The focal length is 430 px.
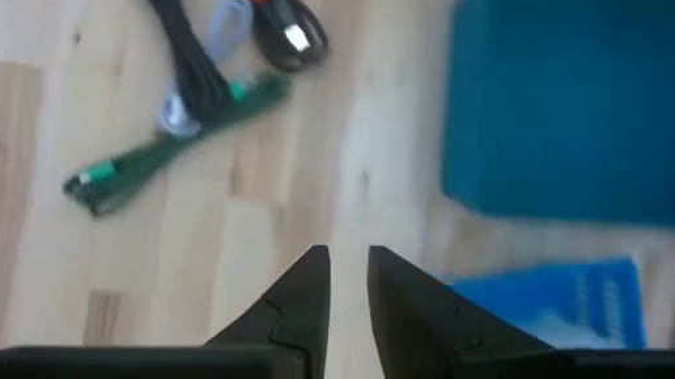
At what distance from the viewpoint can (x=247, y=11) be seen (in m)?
0.30

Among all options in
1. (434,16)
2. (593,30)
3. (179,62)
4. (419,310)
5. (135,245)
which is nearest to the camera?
(419,310)

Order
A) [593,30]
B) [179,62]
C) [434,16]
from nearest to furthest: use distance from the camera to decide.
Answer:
1. [179,62]
2. [434,16]
3. [593,30]

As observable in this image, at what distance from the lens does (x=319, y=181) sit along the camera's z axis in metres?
0.33

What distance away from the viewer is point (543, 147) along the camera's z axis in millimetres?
360

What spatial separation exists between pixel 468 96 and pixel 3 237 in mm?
338

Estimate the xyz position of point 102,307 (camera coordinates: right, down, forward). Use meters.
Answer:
(-0.170, 0.086, 0.296)

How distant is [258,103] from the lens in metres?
0.30

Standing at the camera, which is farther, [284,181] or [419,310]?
[284,181]

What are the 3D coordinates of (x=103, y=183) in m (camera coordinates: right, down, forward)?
(-0.161, -0.004, 0.282)

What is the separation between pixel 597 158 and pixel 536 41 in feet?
0.36

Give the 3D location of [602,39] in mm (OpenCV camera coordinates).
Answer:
(221, -125, 369)

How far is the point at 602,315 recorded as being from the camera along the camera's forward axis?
331 millimetres

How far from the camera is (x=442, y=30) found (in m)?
0.34

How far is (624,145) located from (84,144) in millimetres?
431

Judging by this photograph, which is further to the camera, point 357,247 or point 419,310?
point 357,247

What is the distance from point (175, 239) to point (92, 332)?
0.293ft

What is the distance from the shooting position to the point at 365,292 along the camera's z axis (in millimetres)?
334

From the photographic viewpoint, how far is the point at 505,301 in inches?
12.12

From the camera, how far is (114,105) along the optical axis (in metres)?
0.30

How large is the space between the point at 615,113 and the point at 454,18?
6.40 inches

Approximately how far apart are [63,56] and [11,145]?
0.07m

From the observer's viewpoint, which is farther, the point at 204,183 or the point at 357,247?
the point at 357,247
